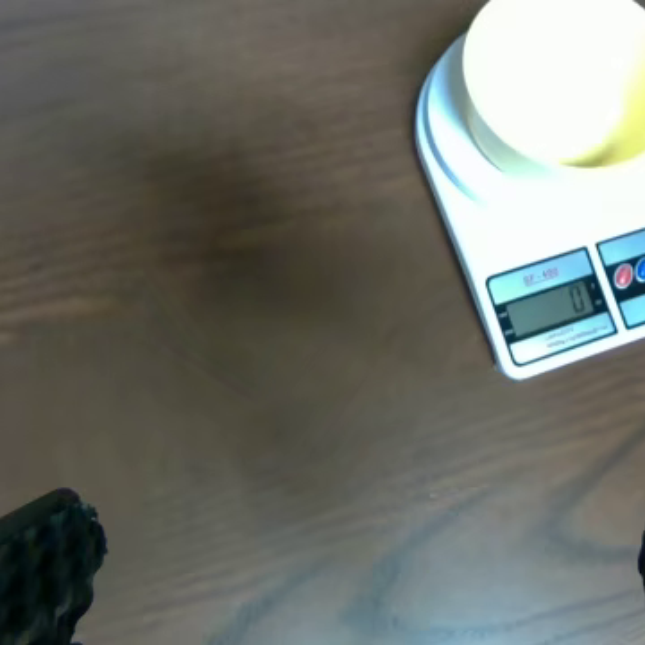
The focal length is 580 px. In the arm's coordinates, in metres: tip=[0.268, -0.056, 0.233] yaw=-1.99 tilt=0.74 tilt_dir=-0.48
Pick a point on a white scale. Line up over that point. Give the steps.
White scale: at (590, 266)
Spot straight below the gripper: (351, 503)
Error right in the picture: about 0.140 m
Error up in the picture: about 0.137 m
Picture right, in the arm's axes = (cos(yaw), sin(yaw)) = (cos(-1.99), sin(-1.99)) = (-0.407, -0.913)
Picture up, in the arm's axes = (-sin(yaw), cos(yaw)) = (0.913, -0.407)
Move = error right * picture right + error up * picture up = 0.140 * (-0.407, -0.913) + 0.137 * (0.913, -0.407) = (0.068, -0.184) m
New position = tip + move = (0.268, -0.056) + (0.068, -0.184) = (0.336, -0.240) m
Length of the move = sqrt(0.068^2 + (-0.184)^2) = 0.196 m
Lined up before the move (within 0.02 m)? 0.196 >= 0.02, so no
